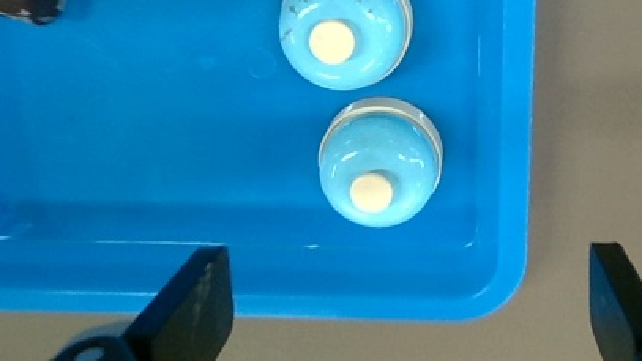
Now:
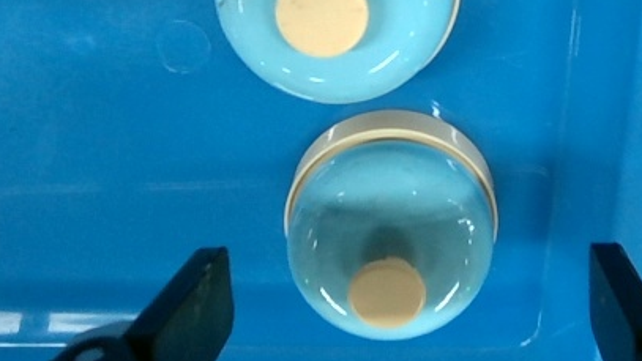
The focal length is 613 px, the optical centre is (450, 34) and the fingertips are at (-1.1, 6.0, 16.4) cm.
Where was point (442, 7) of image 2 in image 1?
[398, 36]
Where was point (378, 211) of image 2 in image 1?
[368, 149]
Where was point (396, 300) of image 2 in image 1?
[378, 195]
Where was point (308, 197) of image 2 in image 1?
[331, 144]
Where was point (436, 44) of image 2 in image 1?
[398, 56]
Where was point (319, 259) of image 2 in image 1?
[336, 175]
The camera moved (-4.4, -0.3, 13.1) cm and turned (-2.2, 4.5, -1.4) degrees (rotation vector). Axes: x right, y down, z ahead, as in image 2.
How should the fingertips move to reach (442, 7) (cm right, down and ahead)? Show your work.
Match in image 1: (398, 36)
Lens distortion: small
With the camera's turn undone = (398, 36) rotated by (2.2, -4.5, 1.4) degrees = (349, 10)
Disparity in x = 349 - 442 = -93 px
Pixels from centre = 349 - 450 = -101 px
Depth = (focal length * move right - pixels from centre * move ahead) / disparity = (613 * (-4.4) - (-101) * 13.1) / (-93) = (-2697.2 - (-1323.1)) / (-93) = -1374.1 / (-93) = 14.8 cm
Right of the camera = (x - centre x) * depth / focal length = (442 - 450) * 14.8 / 613 = -0.2 cm
Down from the camera = (y - centre y) * depth / focal length = (7 - 34) * 14.8 / 613 = -0.7 cm
From the fingertips = (right, down, depth) - fingertips = (-0.2, -0.7, 14.8) - (-1.1, 6.0, 16.4) = (0.9, -6.7, -1.6) cm
Would the fingertips close on that exact spot? no
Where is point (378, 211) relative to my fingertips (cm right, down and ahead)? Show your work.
Match in image 1: (368, 149)
Lens distortion: small
With the camera's turn undone = (368, 149) rotated by (2.2, -4.5, 1.4) degrees = (317, 124)
Disparity in y = 124 - 211 = -87 px
Pixels from centre = 124 - 34 = 90 px
Depth = (focal length * move down - pixels from centre * move ahead) / disparity = (613 * (-0.3) - 90 * 13.1) / (-87) = (-183.9 - 1179) / (-87) = -1362.9 / (-87) = 15.7 cm
Right of the camera = (x - centre x) * depth / focal length = (378 - 450) * 15.7 / 613 = -1.8 cm
Down from the camera = (y - centre y) * depth / focal length = (211 - 34) * 15.7 / 613 = 4.5 cm
From the fingertips = (right, down, depth) - fingertips = (-1.8, 4.5, 15.7) - (-1.1, 6.0, 16.4) = (-0.7, -1.5, -0.7) cm
Would the fingertips close on that exact spot? maybe
